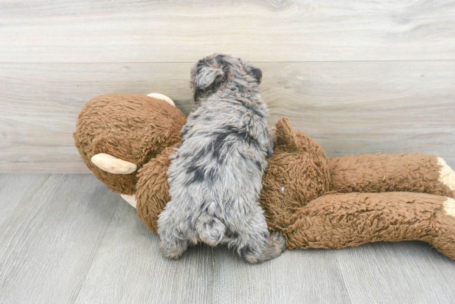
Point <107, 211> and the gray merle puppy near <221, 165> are 0.27 m apart.
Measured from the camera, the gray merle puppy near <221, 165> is 0.57 m away.
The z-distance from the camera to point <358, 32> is 0.70 m.
